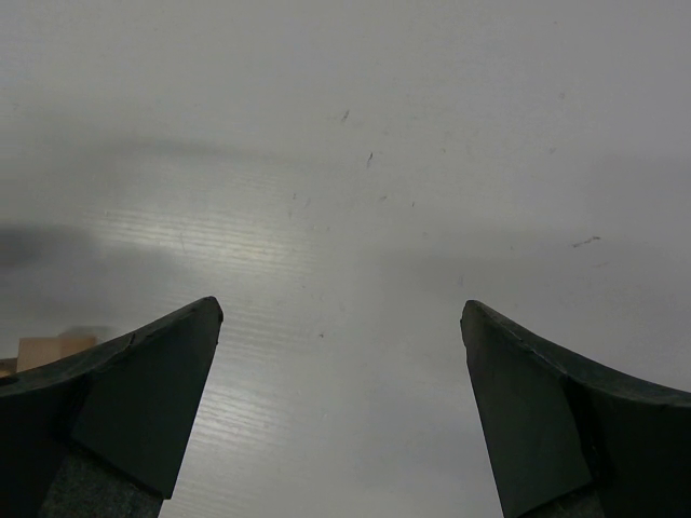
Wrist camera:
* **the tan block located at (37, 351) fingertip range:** 22.5 centimeters
